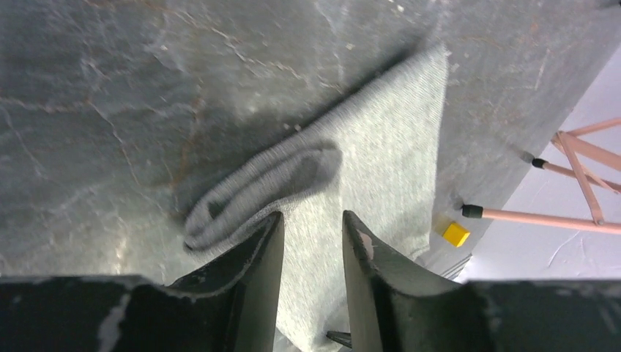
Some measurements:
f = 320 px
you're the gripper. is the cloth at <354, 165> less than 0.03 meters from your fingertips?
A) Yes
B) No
B
